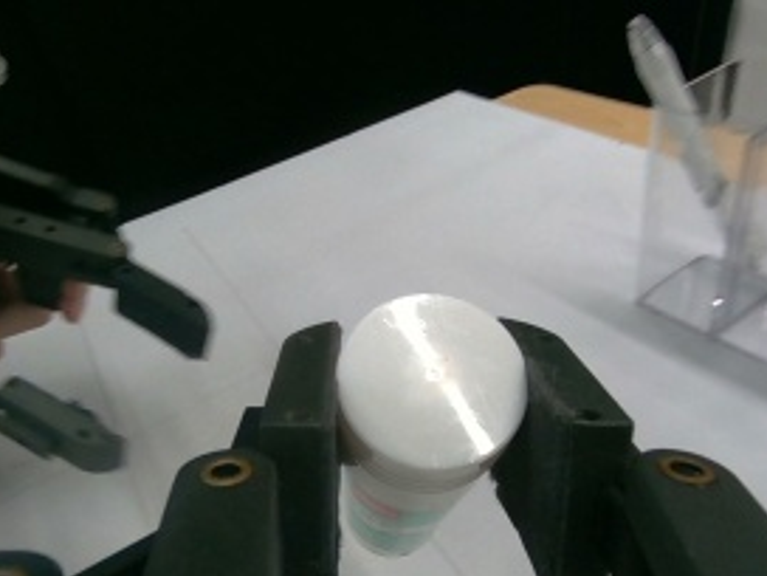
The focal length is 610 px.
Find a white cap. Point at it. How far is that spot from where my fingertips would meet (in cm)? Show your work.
Where the fingertips would meet: at (410, 385), depth ≈ 11.2 cm
White cap: at (432, 362), depth ≈ 9.0 cm
Forward = object depth − fingertip depth = 9.0 − 11.2 = -2.2 cm
Right of the fingertips ≈ 0.2 cm
Down from the fingertips ≈ -0.5 cm
Total distance = √(forward² + right² + down²) = √((-2.2)² + 0.2² + (-0.5)²) = 2.3 cm
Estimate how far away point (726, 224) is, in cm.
24.1
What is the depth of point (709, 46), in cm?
165.5
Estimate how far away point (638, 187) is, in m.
0.392
